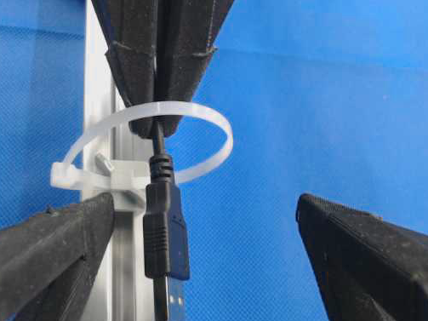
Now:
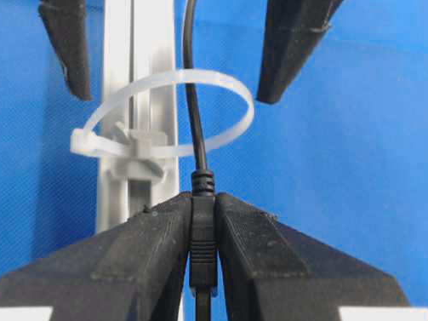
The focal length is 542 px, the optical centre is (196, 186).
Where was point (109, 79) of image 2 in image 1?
[90, 111]
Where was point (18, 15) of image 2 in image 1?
[2, 47]
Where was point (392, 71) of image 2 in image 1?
[379, 92]
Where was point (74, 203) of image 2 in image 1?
hidden
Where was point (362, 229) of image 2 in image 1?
hidden
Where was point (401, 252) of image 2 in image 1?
hidden
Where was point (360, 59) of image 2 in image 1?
[346, 81]
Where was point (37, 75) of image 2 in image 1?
[21, 107]
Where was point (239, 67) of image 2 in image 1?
[224, 93]
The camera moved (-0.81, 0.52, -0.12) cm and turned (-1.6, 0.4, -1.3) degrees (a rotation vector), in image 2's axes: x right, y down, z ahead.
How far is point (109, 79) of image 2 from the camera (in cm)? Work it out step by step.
In image 1: (90, 111)
Lens distortion: small
Corrected for the turn = (90, 111) rotated by (1.6, -0.4, 1.3) degrees = (88, 93)
Parallax in x = 88 − 109 = -21 px
Pixels from centre = 88 − 196 = -108 px
Depth = (focal length × move right − pixels from centre × move ahead) ÷ parallax = (542 × (-0.81) − (-108) × (-0.12)) ÷ (-21) = (-439.02 − 12.96) ÷ (-21) = -451.98 ÷ (-21) = 21.5 cm
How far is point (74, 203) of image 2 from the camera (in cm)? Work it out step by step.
In image 1: hidden, so can't triangulate
Estimated depth ≈ 21.1 cm
